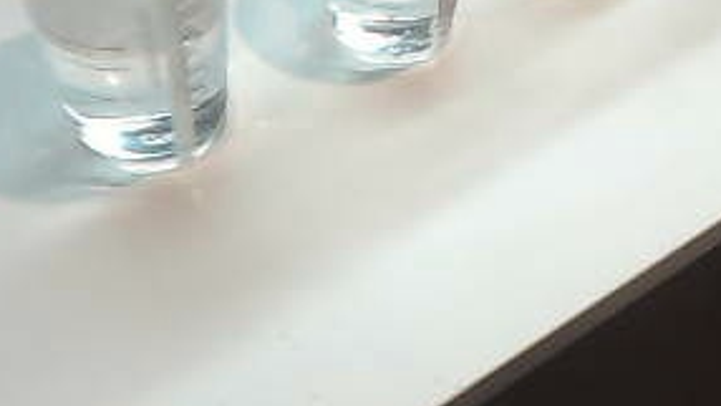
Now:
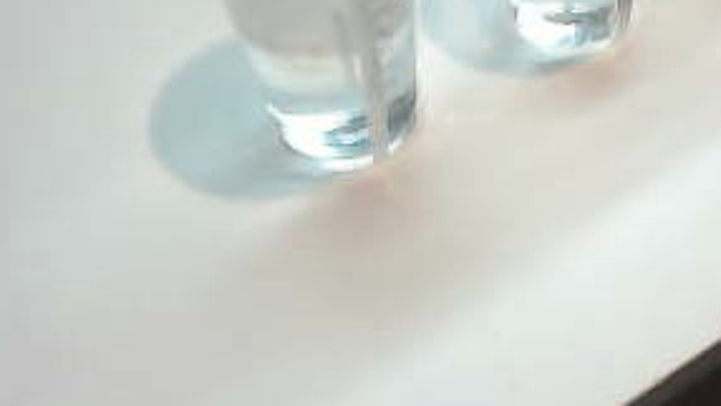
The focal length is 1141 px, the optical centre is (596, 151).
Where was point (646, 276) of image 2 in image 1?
[455, 286]
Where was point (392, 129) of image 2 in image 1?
[199, 133]
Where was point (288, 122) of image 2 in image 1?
[86, 122]
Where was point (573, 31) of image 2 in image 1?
[393, 41]
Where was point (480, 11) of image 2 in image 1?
[298, 16]
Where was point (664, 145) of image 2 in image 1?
[479, 157]
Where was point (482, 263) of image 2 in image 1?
[288, 271]
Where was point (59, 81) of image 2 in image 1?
out of view
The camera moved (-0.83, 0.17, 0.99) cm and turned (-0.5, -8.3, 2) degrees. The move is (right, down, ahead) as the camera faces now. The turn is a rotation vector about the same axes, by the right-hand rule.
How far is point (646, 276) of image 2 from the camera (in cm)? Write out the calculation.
In image 1: (455, 286)
Lens distortion: small
Corrected for the turn = (455, 286) rotated by (0.5, 8.3, -2) degrees = (626, 277)
Shift in x = 626 - 646 = -20 px
Pixels from centre = 626 - 596 = 30 px
Depth = (focal length * move right - pixels from centre * move ahead) / shift = (1141 * (-0.83) - 30 * 0.99) / (-20) = (-947.03 - 29.7) / (-20) = -976.73 / (-20) = 48.8 cm
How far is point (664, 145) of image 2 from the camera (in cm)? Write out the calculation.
In image 1: (479, 157)
Lens distortion: small
Corrected for the turn = (479, 157) rotated by (0.5, 8.3, -2) degrees = (645, 148)
Shift in x = 645 - 664 = -19 px
Pixels from centre = 645 - 596 = 49 px
Depth = (focal length * move right - pixels from centre * move ahead) / shift = (1141 * (-0.83) - 49 * 0.99) / (-19) = (-947.03 - 48.51) / (-19) = -995.54 / (-19) = 52.4 cm
